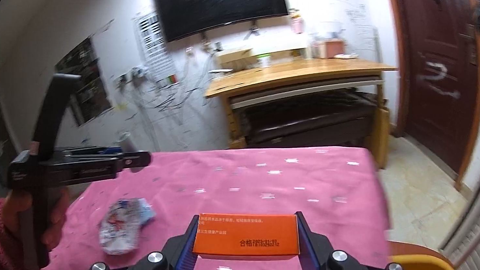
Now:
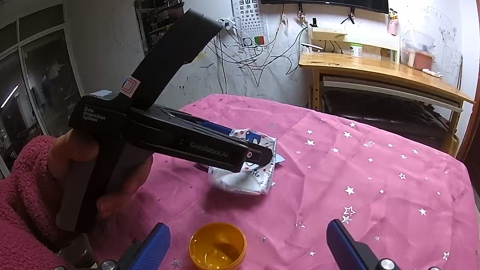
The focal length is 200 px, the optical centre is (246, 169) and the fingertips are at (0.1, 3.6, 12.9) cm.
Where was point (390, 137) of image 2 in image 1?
[265, 155]
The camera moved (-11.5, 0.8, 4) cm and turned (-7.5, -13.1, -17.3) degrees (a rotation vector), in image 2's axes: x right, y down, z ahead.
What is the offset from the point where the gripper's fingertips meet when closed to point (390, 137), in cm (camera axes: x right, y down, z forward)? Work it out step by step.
Same point in image 1: (265, 155)
Lens distortion: too large to triangulate
Depth ~ 25.0 cm
Right of the camera ~ 22.5 cm
Down from the camera ~ -5.0 cm
From the fingertips = (right, down, depth) - fingertips = (22.5, -5.0, 25.0) - (0.1, 3.6, 12.9) = (22.4, -8.6, 12.1) cm
Is that point where the fingertips would close? no
